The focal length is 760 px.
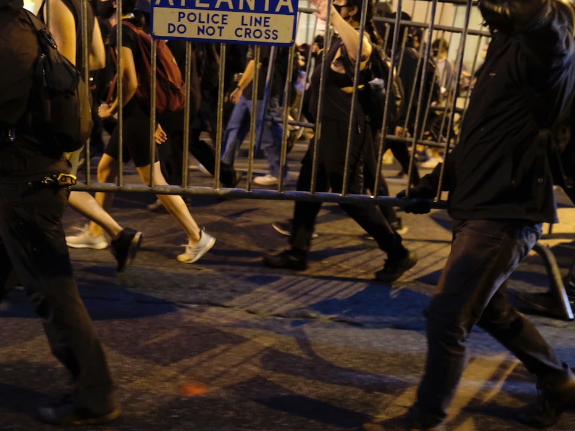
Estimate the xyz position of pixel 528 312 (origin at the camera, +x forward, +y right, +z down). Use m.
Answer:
(4.94, 1.50, 0.61)

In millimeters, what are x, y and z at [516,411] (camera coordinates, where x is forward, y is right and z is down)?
(3585, 1029, 887)

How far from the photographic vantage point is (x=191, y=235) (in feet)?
17.8

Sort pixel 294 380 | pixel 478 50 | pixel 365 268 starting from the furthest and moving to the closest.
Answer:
pixel 478 50 > pixel 365 268 > pixel 294 380

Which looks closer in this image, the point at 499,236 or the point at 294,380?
the point at 499,236

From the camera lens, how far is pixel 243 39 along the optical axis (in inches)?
172

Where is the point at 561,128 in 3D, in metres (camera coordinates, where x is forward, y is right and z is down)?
(2.98, 1.03, -0.33)

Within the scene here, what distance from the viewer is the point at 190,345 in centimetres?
402

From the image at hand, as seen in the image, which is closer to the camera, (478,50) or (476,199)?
(476,199)

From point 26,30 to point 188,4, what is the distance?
5.36 ft

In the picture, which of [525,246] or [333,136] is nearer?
[525,246]

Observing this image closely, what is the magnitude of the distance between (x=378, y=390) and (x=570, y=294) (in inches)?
81.1

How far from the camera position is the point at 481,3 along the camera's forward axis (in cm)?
294

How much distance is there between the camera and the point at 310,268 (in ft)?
18.3

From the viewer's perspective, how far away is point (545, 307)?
4.91m

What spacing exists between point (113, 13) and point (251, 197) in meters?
1.90

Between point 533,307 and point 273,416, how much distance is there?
7.40ft

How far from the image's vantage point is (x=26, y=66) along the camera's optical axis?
2786 millimetres

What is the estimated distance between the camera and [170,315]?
442 centimetres

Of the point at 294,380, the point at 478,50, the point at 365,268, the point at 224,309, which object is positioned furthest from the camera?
the point at 478,50

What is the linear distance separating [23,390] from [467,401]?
205cm

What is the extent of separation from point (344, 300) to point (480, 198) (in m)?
2.01

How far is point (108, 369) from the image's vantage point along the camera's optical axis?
309 cm
